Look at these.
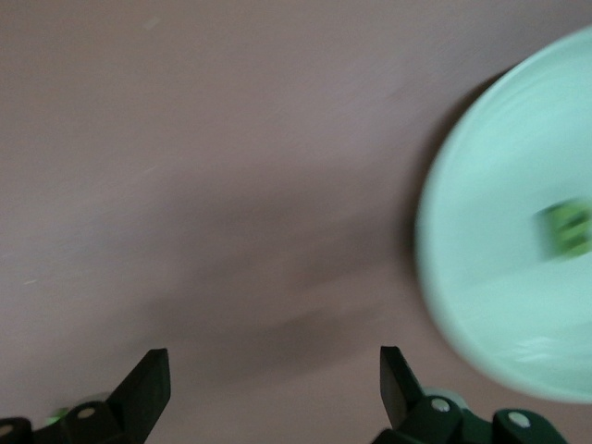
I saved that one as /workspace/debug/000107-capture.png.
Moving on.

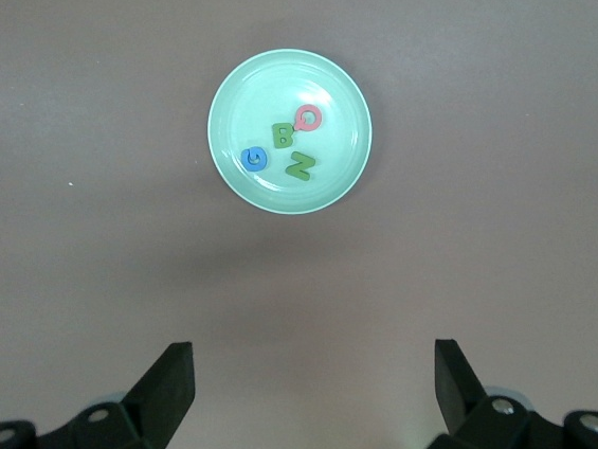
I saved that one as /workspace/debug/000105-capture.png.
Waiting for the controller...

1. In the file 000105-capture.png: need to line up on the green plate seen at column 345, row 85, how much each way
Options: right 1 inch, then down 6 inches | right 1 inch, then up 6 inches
right 1 inch, then up 6 inches
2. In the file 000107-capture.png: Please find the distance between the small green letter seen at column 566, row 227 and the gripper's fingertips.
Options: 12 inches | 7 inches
7 inches
